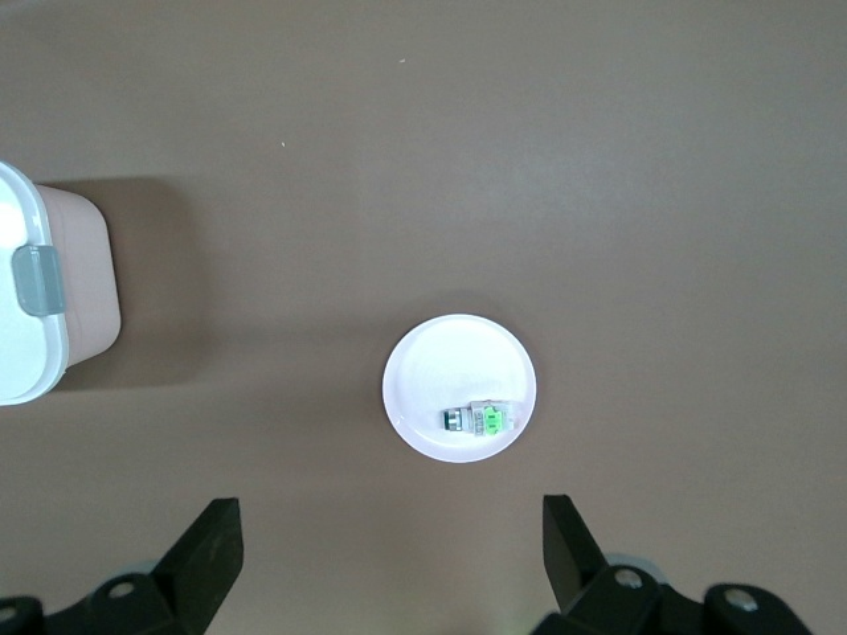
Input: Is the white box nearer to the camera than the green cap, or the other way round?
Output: white box
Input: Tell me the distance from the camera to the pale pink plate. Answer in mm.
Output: 624
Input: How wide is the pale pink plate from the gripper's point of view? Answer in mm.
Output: 186
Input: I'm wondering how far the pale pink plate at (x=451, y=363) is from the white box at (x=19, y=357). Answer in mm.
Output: 443
